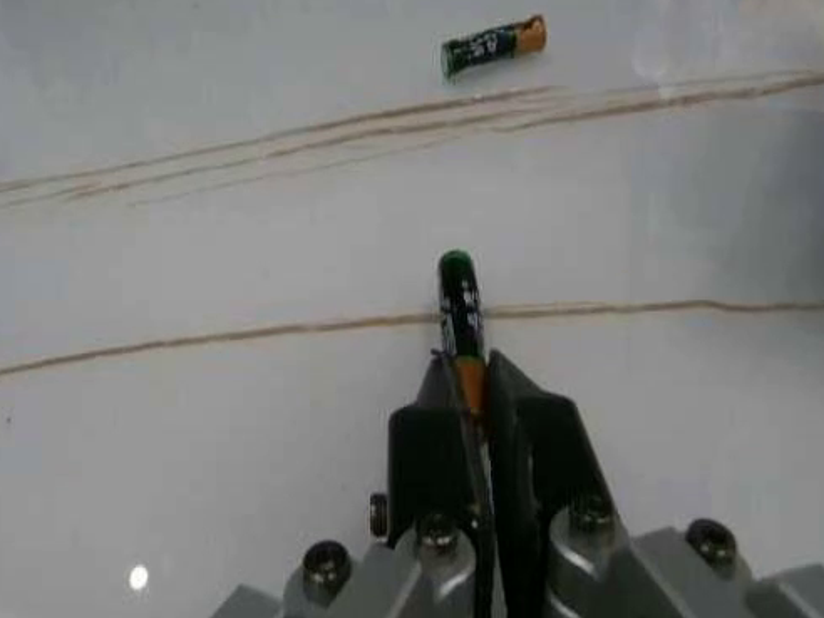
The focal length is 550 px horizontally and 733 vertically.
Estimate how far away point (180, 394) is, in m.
0.15
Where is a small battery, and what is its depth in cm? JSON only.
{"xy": [508, 41], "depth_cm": 21.6}
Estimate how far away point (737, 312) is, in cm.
14.4
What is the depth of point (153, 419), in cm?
14.3
